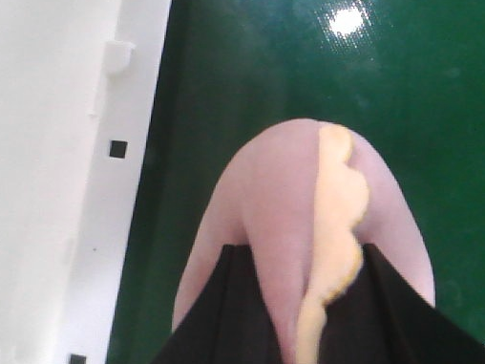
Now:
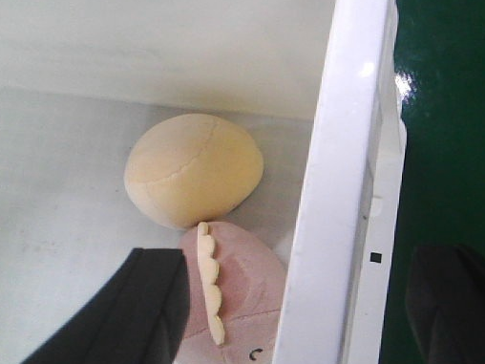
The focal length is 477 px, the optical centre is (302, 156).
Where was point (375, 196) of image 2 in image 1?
[109, 52]
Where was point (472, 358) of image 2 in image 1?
on the gripper
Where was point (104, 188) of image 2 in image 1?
out of view
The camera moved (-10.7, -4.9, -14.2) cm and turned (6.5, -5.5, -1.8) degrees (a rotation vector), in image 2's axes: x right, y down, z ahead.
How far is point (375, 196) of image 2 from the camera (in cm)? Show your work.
In image 1: (109, 52)
Lens distortion: small
With the camera's turn undone = (109, 52) rotated by (-6.5, 5.5, 1.8) degrees = (166, 105)
Parallax in x = 166 - 375 = -209 px
Pixels from centre = 166 - 302 = -136 px
Depth = (focal length * move right - pixels from centre * move ahead) / parallax = (477 * (-10.7) - (-136) * (-14.2)) / (-209) = (-5103.9 - 1931.2) / (-209) = -7035.1 / (-209) = 33.7 cm
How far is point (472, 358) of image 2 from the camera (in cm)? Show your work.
In image 1: it moves with the camera, so can't triangulate
Depth by eye ~ 7.9 cm
